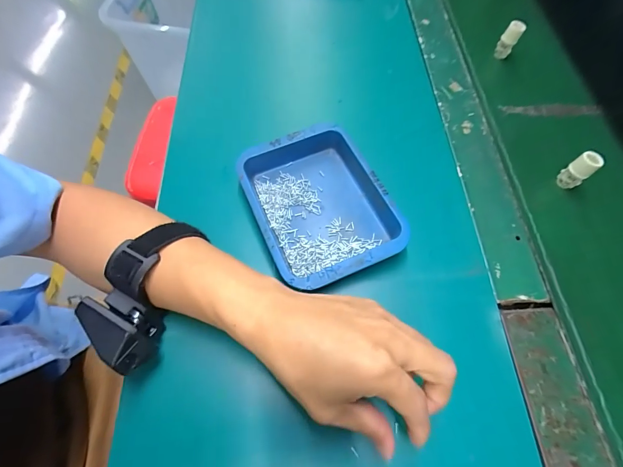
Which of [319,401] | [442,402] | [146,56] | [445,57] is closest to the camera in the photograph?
[319,401]

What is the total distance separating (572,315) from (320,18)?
0.533m

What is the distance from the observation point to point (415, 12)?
46.4 centimetres

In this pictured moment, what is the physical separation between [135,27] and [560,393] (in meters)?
1.194

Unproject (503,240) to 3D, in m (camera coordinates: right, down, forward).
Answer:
(0.182, 0.007, 0.320)

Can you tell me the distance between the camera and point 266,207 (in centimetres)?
32.3

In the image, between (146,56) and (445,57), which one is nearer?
(445,57)

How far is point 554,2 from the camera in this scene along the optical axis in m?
0.763

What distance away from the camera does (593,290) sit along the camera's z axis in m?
0.311

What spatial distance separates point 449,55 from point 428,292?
1.043ft

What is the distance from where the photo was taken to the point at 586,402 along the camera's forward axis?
258 millimetres

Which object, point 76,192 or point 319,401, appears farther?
point 76,192

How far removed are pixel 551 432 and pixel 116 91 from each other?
5.285 ft

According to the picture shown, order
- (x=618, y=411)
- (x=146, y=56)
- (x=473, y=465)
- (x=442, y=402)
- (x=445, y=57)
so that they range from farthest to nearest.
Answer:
(x=146, y=56), (x=445, y=57), (x=618, y=411), (x=473, y=465), (x=442, y=402)

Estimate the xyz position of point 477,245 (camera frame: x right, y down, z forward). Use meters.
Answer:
(0.155, 0.012, 0.315)

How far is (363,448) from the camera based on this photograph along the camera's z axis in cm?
24.5

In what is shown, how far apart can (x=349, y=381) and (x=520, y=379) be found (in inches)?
6.52

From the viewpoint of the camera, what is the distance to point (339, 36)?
0.583 m

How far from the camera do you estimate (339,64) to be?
64.8 centimetres

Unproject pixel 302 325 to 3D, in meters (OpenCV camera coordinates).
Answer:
(-0.006, 0.056, 0.204)

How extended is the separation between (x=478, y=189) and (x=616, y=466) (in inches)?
9.51

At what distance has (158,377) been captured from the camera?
0.880 feet

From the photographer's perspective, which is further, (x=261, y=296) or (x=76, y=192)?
(x=76, y=192)
